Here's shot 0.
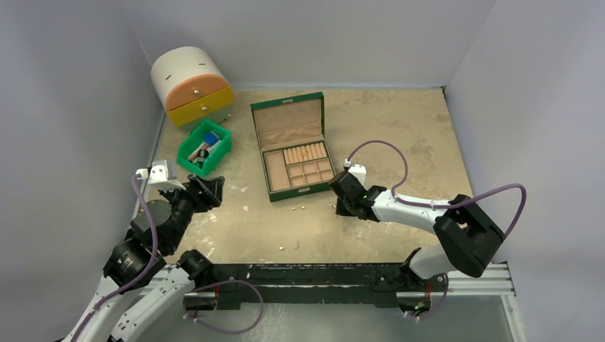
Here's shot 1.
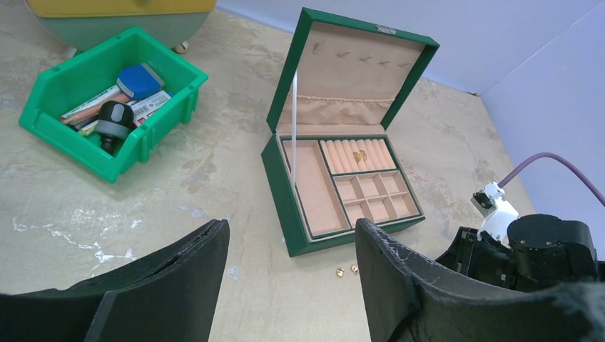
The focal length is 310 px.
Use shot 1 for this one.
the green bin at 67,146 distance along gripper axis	0.175 m
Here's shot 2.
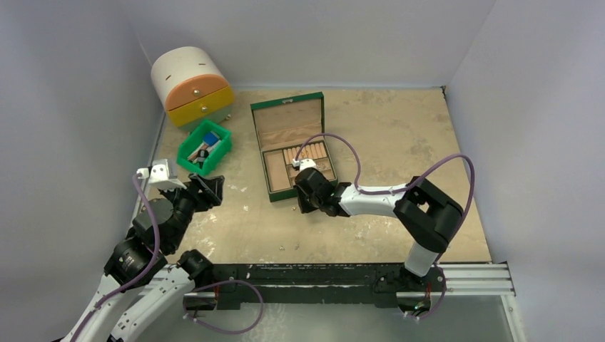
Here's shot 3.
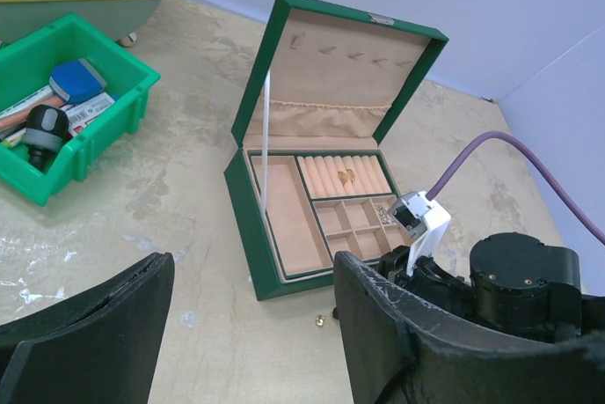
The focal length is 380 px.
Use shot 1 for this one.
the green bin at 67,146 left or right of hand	left
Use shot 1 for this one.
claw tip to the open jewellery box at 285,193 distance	0.284 m
